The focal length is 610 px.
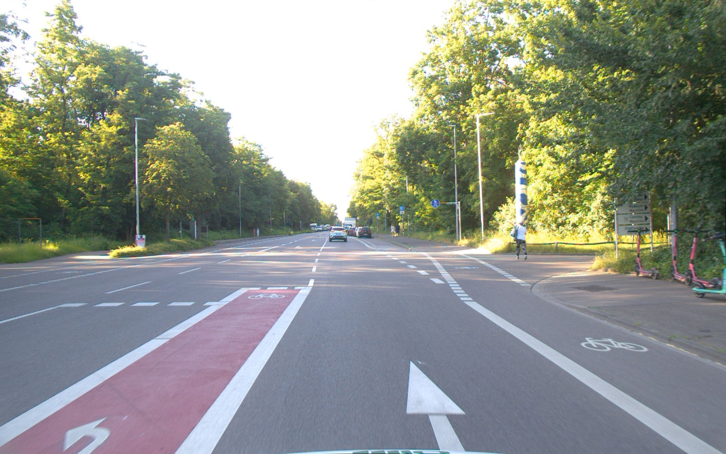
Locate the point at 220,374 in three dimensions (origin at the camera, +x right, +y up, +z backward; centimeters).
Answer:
(-153, -149, -631)

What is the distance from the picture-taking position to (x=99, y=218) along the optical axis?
53435 millimetres

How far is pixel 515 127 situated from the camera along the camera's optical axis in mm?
45123

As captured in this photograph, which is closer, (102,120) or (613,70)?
(613,70)

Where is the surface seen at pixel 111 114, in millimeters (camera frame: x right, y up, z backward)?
(-25338, 10197, -60139)

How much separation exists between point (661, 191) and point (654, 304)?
5641mm

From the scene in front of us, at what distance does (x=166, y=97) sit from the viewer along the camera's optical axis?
195 feet

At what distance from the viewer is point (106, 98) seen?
55234mm

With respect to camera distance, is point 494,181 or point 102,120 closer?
point 494,181

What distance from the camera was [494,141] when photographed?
141 feet

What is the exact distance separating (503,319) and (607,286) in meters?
5.00

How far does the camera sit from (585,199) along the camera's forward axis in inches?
1349

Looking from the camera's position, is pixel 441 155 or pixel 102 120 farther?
pixel 102 120

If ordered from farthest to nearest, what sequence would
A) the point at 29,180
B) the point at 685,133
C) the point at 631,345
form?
the point at 29,180 → the point at 685,133 → the point at 631,345

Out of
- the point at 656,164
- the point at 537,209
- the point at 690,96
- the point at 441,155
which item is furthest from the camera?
the point at 441,155

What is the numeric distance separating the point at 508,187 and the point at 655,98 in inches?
1196

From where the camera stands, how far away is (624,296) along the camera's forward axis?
39.9 feet

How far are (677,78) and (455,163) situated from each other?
34.5m

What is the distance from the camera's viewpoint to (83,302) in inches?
487

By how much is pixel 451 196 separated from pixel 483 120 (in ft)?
24.1

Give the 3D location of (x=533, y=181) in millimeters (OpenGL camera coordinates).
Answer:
(11104, 2731, -41278)

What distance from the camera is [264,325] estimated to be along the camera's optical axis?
363 inches

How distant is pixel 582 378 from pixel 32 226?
5550cm
